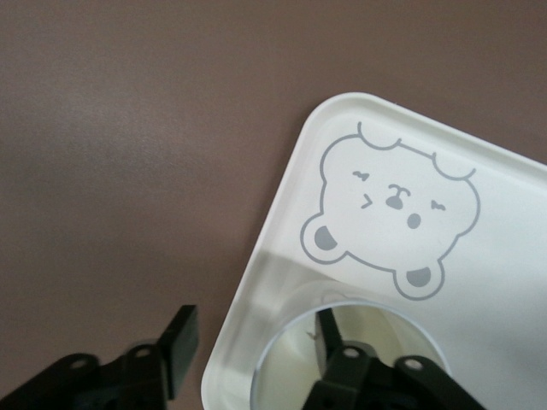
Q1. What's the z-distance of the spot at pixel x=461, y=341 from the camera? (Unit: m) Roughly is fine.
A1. around 0.20 meters

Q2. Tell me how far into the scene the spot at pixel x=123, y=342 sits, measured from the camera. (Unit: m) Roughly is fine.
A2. around 0.21 meters

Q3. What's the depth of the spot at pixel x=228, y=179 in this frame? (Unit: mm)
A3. around 209 millimeters

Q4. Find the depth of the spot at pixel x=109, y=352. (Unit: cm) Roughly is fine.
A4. around 21 centimeters

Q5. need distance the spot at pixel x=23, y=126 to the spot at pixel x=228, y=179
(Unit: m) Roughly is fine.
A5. around 0.14 meters

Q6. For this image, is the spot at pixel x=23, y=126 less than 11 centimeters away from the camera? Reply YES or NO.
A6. NO

